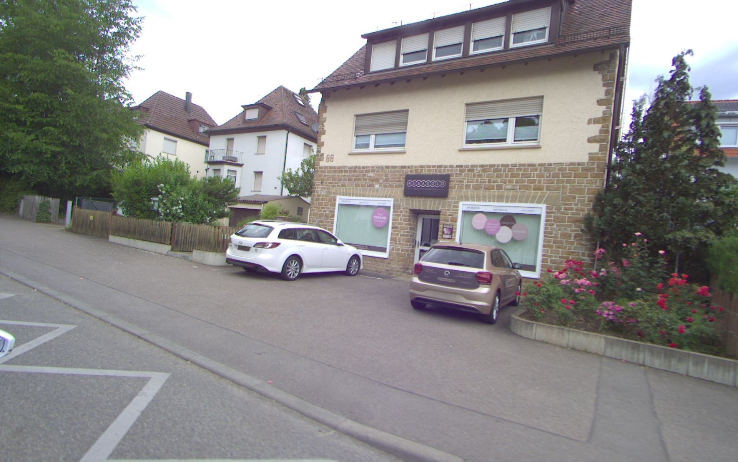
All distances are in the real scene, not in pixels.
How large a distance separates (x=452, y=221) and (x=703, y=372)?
780cm

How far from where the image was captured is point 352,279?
1150 cm

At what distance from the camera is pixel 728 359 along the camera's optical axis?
18.3ft

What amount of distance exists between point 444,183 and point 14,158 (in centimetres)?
1970

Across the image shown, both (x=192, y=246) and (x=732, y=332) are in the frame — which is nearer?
(x=732, y=332)

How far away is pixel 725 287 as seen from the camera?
6.84m

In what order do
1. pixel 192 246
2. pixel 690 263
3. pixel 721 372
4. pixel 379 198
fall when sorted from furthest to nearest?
pixel 379 198
pixel 192 246
pixel 690 263
pixel 721 372

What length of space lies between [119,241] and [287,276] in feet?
25.9

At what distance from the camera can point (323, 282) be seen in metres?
10.5

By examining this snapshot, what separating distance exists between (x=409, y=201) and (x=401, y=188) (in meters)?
0.56

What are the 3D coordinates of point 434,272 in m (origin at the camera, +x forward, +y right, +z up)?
(7.28, 1.22, -0.58)

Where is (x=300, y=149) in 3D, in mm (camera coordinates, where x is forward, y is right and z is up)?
(31471, -5808, 7297)

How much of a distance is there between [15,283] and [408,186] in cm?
1025

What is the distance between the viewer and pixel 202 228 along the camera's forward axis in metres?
11.2

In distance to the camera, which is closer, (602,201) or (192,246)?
(602,201)

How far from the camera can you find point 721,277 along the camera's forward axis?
21.4ft

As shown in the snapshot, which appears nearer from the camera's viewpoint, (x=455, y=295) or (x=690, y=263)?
(x=455, y=295)

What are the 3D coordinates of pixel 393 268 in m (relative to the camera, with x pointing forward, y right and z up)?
(13.43, 0.82, -0.93)

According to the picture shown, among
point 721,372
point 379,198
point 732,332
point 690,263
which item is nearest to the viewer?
point 721,372

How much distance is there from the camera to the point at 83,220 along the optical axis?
604 inches

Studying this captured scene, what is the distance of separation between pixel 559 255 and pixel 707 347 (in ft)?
15.2

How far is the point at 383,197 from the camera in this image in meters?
13.8

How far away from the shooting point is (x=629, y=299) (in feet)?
24.3
